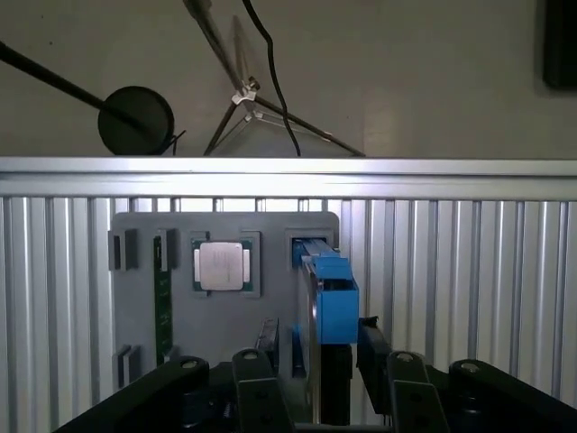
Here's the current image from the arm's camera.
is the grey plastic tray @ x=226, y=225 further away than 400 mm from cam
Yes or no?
no
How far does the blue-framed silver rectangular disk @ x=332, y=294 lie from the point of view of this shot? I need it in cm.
About 16.6 cm from the camera.
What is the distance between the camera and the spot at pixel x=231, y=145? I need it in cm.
Around 110.8 cm.
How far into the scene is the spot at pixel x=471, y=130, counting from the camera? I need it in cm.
Depth: 113.6 cm.
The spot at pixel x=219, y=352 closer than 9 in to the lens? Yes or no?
no
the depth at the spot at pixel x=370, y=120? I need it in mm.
Close to 1137 mm.
